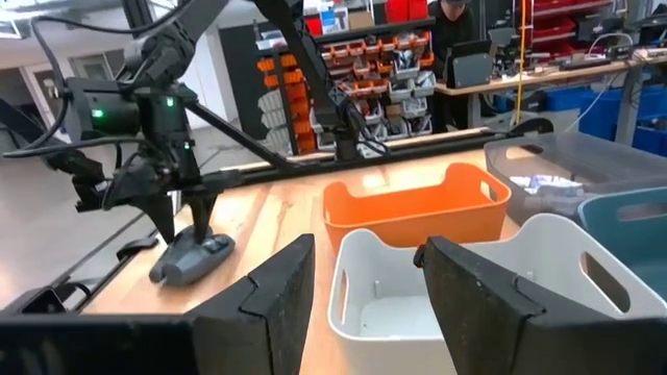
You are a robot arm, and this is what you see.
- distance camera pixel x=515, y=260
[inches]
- It's about 13.6 in away.
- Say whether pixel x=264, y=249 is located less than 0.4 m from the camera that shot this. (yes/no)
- No.
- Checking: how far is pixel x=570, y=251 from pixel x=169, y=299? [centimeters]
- It's about 47.5 cm.
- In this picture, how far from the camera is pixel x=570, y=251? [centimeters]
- Maybe 29.1 cm.
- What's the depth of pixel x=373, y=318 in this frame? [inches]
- It's about 14.1 in away.
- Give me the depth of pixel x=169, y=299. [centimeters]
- That's 45.2 cm.
